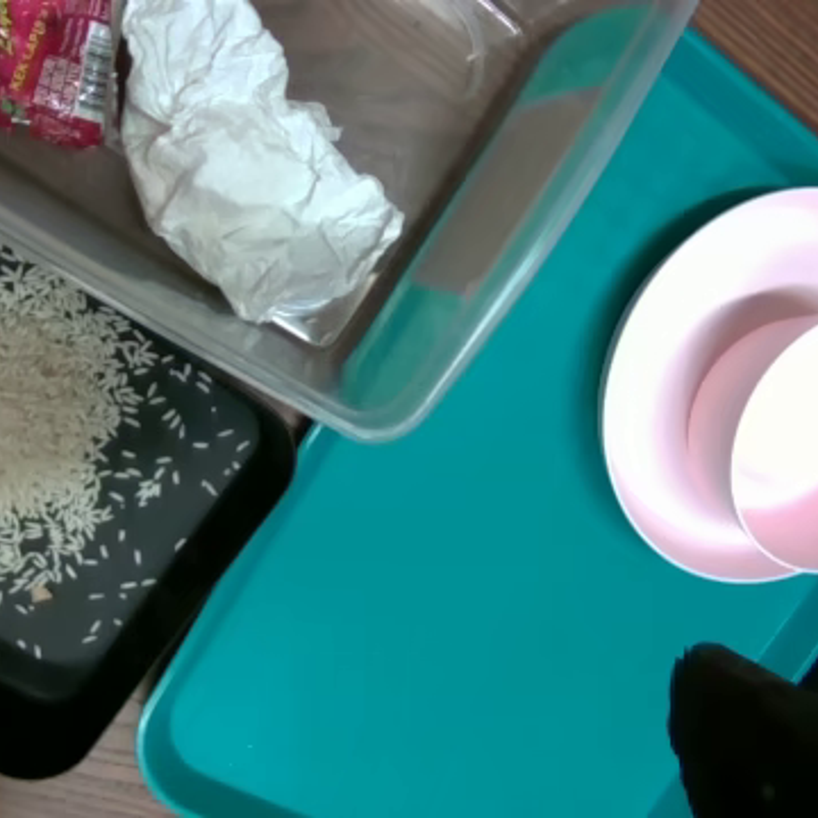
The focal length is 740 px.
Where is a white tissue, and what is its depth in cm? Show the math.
Location: (262, 207)
Edges: (147, 212), (300, 102)
Size in pixels = √((300 - 147)² + (212 - 102)²) = 188 px
Actual size ≈ 6.6 cm
Depth = focal length · actual size / size in pixels = 740 · 6.6 / 188 = 26.0 cm
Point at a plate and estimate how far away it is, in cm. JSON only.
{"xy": [812, 251], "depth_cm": 33.9}
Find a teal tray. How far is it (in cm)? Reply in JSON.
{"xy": [448, 623], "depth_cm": 36.2}
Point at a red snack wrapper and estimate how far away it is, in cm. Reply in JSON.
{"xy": [26, 60], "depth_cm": 25.8}
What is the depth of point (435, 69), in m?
0.300
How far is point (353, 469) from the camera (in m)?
0.333
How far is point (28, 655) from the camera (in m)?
0.328
